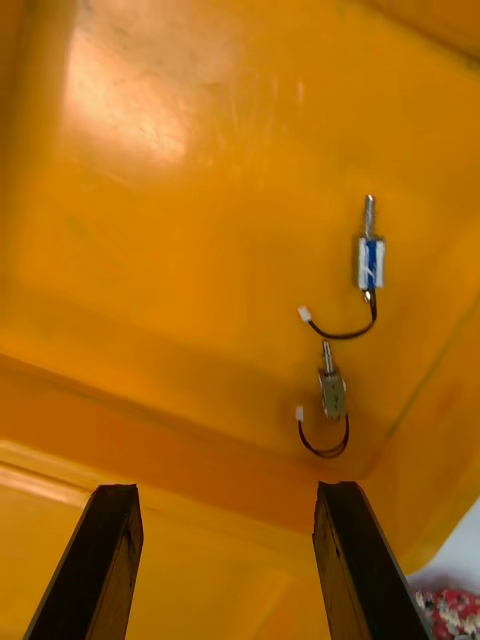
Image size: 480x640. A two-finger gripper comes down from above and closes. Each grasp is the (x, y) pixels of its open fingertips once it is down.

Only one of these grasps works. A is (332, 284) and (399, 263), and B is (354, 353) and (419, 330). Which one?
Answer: A

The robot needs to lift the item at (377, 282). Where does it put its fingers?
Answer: [[334, 271], [393, 268]]

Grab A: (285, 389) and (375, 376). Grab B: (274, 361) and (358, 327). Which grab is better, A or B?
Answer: A

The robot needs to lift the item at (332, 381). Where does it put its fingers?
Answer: [[301, 381], [358, 372]]

